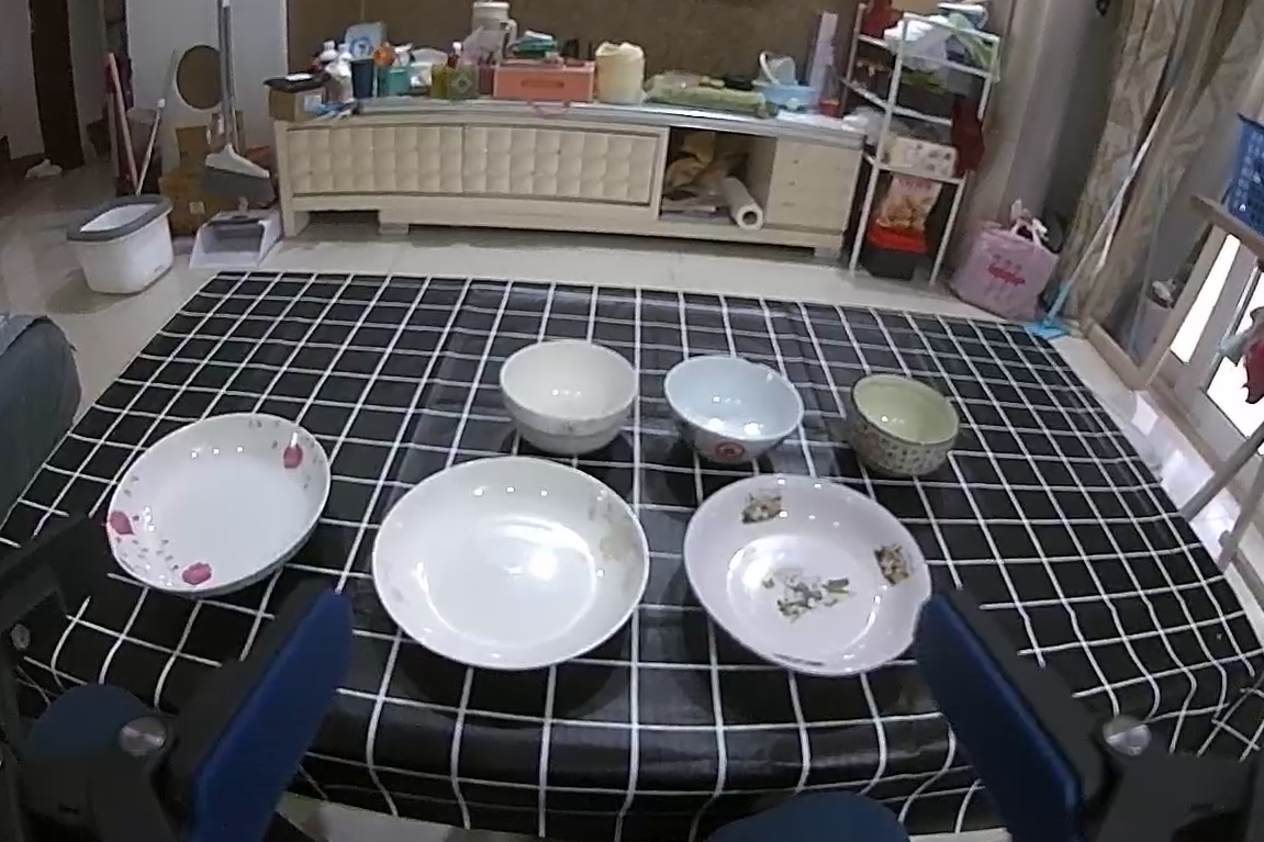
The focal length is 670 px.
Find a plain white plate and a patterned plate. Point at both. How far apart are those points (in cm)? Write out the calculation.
Plain white plate: pixel (511, 558), depth ≈ 45.1 cm
Patterned plate: pixel (806, 571), depth ≈ 46.8 cm
Offset across the image ≈ 21.2 cm
Depth offset = 46.8 - 45.1 = 1.7 cm
Straight-line distance = √(offset across the image² + depth offset²) = √(21.2² + 1.7²) = 21.3 cm
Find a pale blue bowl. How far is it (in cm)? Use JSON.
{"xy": [731, 407], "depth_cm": 59.6}
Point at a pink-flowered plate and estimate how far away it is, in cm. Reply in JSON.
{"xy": [219, 503], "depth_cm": 45.0}
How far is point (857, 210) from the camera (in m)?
1.979
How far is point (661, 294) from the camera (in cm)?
80.9
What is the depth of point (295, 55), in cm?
186.8
